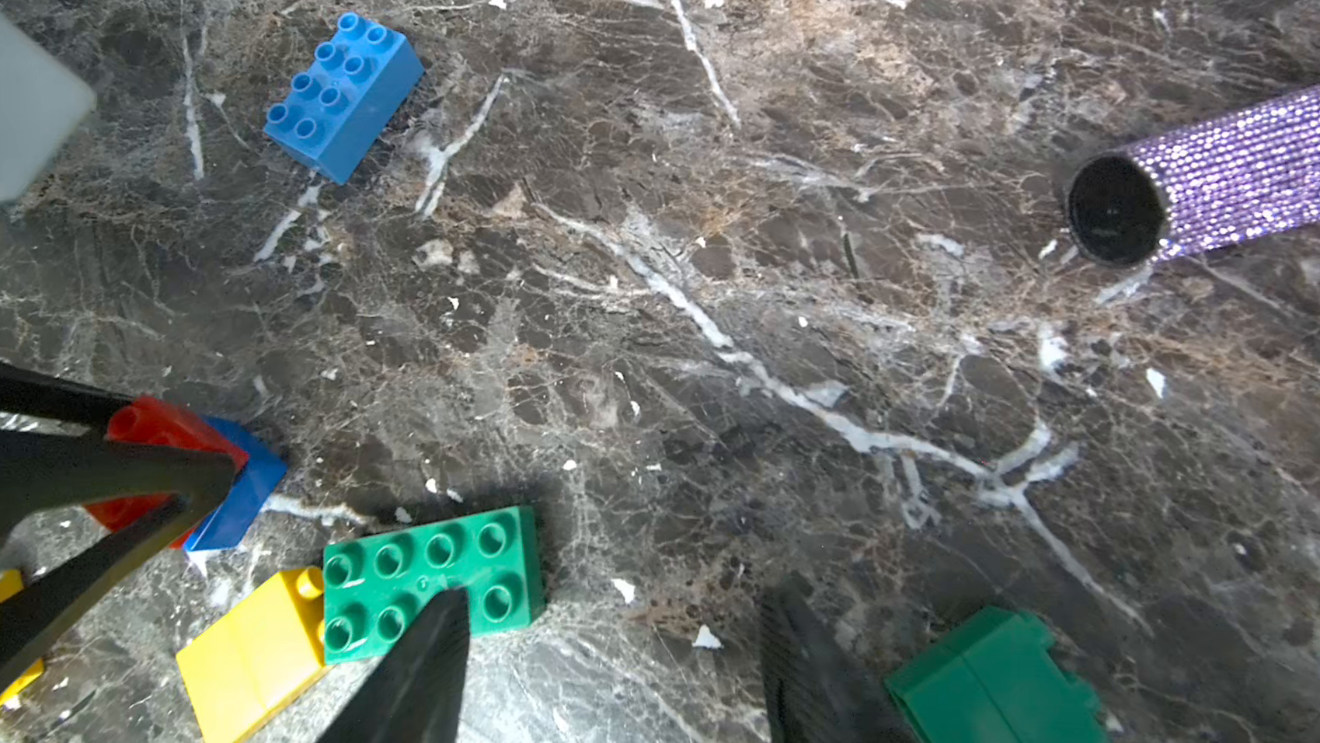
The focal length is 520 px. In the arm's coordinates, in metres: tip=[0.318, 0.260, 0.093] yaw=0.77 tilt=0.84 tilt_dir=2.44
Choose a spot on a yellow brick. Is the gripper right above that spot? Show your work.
Yellow brick: at (252, 662)
Where the gripper would land: (635, 577)
Gap right in the picture ≈ -0.120 m
Gap up in the picture ≈ -0.023 m
Picture right, in the arm's axes = (cos(yaw), sin(yaw)) = (cos(0.77), sin(0.77)) = (0.718, 0.696)
Picture up, in the arm's axes = (-sin(yaw), cos(yaw)) = (-0.696, 0.718)
Move = gap right * picture right + gap up * picture up = -0.120 * (0.718, 0.696) + (-0.023) * (-0.696, 0.718) = (-0.070, -0.100) m
Target = tip + move = (0.318, 0.260) + (-0.070, -0.100) = (0.248, 0.160) m
Length of the move = sqrt((-0.070)^2 + (-0.100)^2) = 0.122 m
Lined up (within 0.02 m)? 0.122 >= 0.02, so no
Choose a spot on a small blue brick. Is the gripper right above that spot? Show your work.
Small blue brick: at (330, 118)
Where the gripper would land: (635, 577)
Gap right in the picture ≈ -0.122 m
Gap up in the picture ≈ 0.160 m
Picture right, in the arm's axes = (cos(yaw), sin(yaw)) = (cos(0.77), sin(0.77)) = (0.718, 0.696)
Picture up, in the arm's axes = (-sin(yaw), cos(yaw)) = (-0.696, 0.718)
Move = gap right * picture right + gap up * picture up = -0.122 * (0.718, 0.696) + 0.160 * (-0.696, 0.718) = (-0.199, 0.030) m
Target = tip + move = (0.318, 0.260) + (-0.199, 0.030) = (0.119, 0.290) m
Length of the move = sqrt((-0.199)^2 + 0.030^2) = 0.201 m
Lined up (within 0.02 m)? 0.201 >= 0.02, so no
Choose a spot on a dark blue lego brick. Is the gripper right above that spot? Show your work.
Dark blue lego brick: at (221, 529)
Where the gripper would land: (635, 577)
Gap right in the picture ≈ -0.138 m
Gap up in the picture ≈ 0.013 m
Picture right, in the arm's axes = (cos(yaw), sin(yaw)) = (cos(0.77), sin(0.77)) = (0.718, 0.696)
Picture up, in the arm's axes = (-sin(yaw), cos(yaw)) = (-0.696, 0.718)
Move = gap right * picture right + gap up * picture up = -0.138 * (0.718, 0.696) + 0.013 * (-0.696, 0.718) = (-0.108, -0.087) m
Target = tip + move = (0.318, 0.260) + (-0.108, -0.087) = (0.210, 0.173) m
Length of the move = sqrt((-0.108)^2 + (-0.087)^2) = 0.139 m
Lined up (within 0.02 m)? 0.139 >= 0.02, so no
